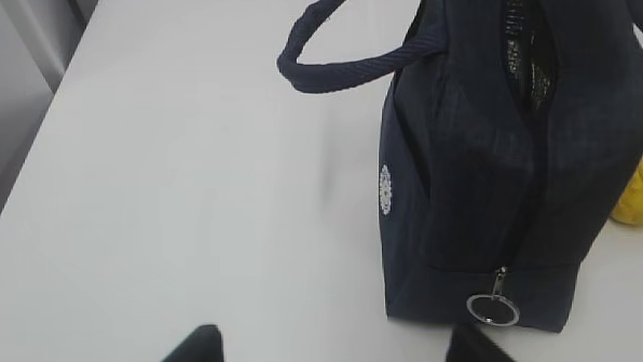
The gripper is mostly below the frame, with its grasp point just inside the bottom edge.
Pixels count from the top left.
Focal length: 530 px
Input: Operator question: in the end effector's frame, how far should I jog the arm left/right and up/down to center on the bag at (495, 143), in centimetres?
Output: right 7.2 centimetres, then up 2.1 centimetres
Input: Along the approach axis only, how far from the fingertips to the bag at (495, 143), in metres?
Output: 0.128 metres
